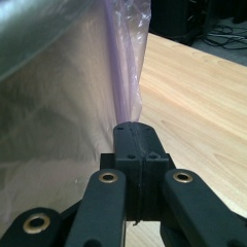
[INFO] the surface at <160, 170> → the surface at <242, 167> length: 19.7 cm.
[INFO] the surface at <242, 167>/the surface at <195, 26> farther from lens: The surface at <195, 26>.
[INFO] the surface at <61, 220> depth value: 5.5 cm.
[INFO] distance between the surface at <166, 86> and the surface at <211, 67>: 9.0 cm.
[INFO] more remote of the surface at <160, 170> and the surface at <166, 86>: The surface at <166, 86>.
